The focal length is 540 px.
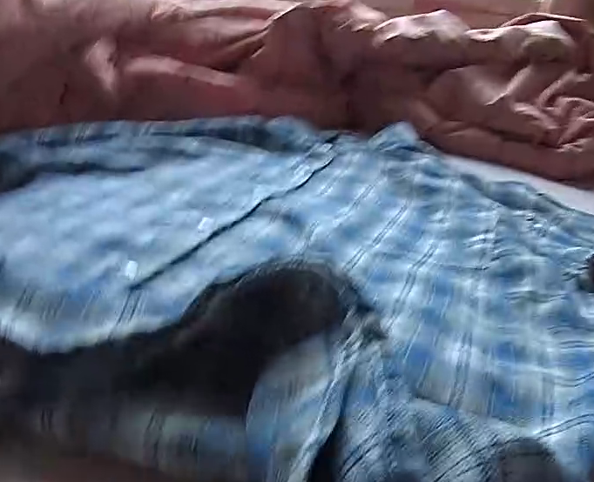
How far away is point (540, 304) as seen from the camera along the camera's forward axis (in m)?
0.31

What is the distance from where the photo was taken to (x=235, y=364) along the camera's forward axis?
18.3cm

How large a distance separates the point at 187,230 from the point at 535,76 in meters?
0.69

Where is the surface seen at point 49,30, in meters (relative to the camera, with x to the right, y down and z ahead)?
(-0.372, -0.334, 0.698)

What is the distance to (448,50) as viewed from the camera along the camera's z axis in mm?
814

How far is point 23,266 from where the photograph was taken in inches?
12.52

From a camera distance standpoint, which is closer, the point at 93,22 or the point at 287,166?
the point at 287,166

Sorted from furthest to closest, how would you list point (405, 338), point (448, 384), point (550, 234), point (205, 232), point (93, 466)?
1. point (550, 234)
2. point (205, 232)
3. point (405, 338)
4. point (448, 384)
5. point (93, 466)

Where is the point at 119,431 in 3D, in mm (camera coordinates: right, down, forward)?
(-61, 59, 164)

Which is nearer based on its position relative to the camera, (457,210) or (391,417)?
(391,417)

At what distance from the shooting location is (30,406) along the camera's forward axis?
0.17m

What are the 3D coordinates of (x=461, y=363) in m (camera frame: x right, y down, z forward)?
(0.072, 0.053, 0.222)

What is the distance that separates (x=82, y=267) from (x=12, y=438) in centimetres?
16.0

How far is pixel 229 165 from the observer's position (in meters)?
0.58

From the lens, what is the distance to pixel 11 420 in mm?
172

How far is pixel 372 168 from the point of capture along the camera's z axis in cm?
57.8

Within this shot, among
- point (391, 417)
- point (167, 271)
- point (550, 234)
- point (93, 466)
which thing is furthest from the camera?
point (550, 234)

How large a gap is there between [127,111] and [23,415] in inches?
26.71

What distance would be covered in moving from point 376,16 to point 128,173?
53.4 cm

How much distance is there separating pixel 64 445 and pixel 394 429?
118mm

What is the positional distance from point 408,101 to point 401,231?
0.46m

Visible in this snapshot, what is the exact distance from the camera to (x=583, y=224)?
489 millimetres
